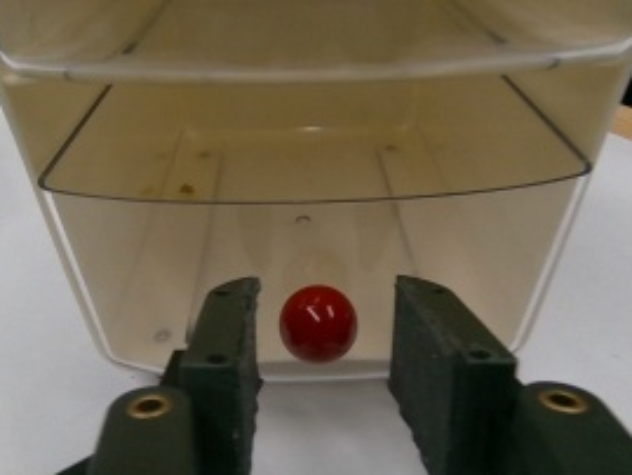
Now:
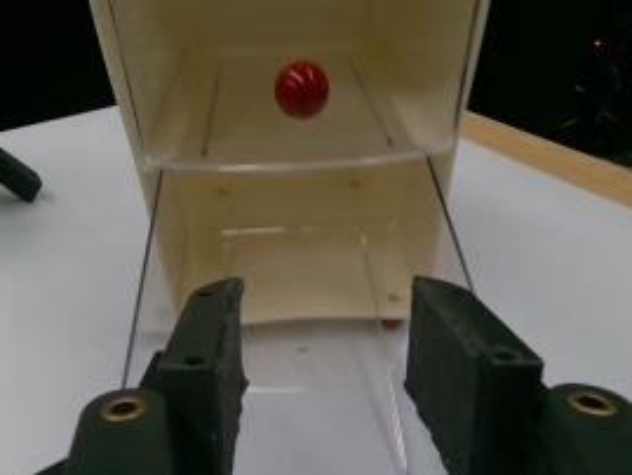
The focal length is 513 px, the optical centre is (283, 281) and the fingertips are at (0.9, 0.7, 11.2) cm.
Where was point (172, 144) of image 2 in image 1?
[75, 38]
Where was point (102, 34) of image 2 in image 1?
out of view
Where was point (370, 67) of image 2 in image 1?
out of view
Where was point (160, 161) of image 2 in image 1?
[43, 63]
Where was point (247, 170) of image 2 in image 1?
[209, 80]
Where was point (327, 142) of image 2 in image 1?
[359, 39]
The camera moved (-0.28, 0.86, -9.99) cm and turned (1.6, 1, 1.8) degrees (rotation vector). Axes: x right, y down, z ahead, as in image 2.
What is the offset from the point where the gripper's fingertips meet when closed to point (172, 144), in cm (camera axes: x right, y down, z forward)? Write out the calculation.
Match in image 1: (75, 38)
Lens distortion: small
Without the rotation = (75, 38) rotated by (-1.6, -1, -1.8) degrees = (60, 60)
Parallax in x = 60 − 172 = -112 px
Pixels from centre = 60 − 283 = -223 px
Depth = (focal length × move right − pixels from centre × move ahead) / parallax = (513 × (-0.28) − (-223) × (-9.99)) / (-112) = (-143.64 − 2227.77) / (-112) = -2371.41 / (-112) = 21.2 cm
Right of the camera = (x − centre x) × depth / focal length = (172 − 283) × 21.2 / 513 = -4.6 cm
Down from the camera = (y − centre y) × depth / focal length = (144 − 281) × 21.2 / 513 = -5.7 cm
Offset = (right, down, depth) − fingertips = (-4.6, -5.7, 21.2) − (0.9, 0.7, 11.2) = (-5.5, -6.4, 10.0) cm
Between the fingers? no
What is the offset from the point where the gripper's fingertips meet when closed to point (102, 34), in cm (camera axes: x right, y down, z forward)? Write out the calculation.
Match in image 1: out of view, so can't triangulate
Depth ≈ 16.4 cm
Right of the camera = (x − centre x) × depth / focal length = (102 − 283) × 16.4 / 513 = -5.8 cm
Down from the camera = (y − centre y) × depth / focal length = (34 − 281) × 16.4 / 513 = -7.9 cm
Offset = (right, down, depth) − fingertips = (-5.8, -7.9, 16.4) − (0.9, 0.7, 11.2) = (-6.7, -8.6, 5.2) cm
Between the fingers? no
